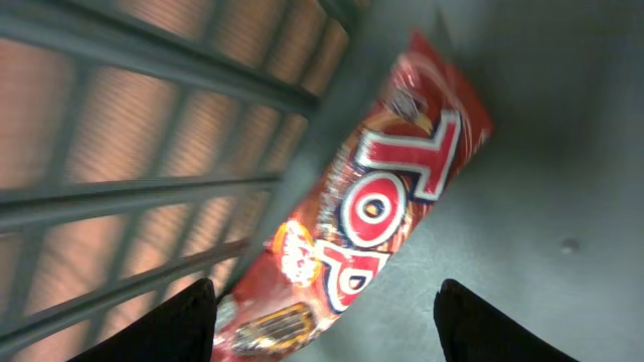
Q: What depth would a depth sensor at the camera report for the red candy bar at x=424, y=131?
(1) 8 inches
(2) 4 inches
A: 2
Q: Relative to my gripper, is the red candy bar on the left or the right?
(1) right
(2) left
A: 1
